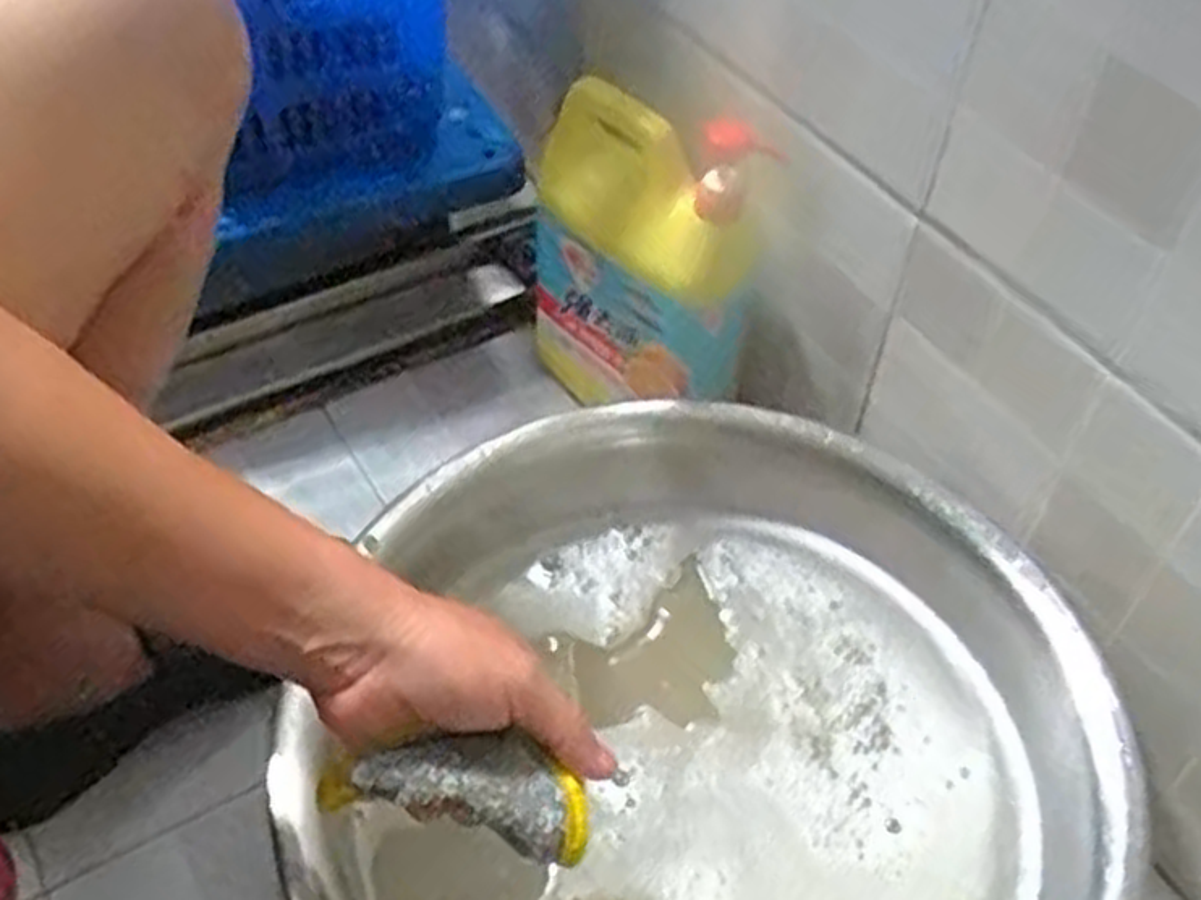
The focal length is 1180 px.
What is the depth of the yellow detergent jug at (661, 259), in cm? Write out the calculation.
Edge pixels: (596, 75), (596, 404)
Real size ≈ 24.7 cm
Size in the image = 404 − 75 = 329 px
Distance = focal length × real size / size in the image = 1180 × 24.7 / 329 = 88.6 cm
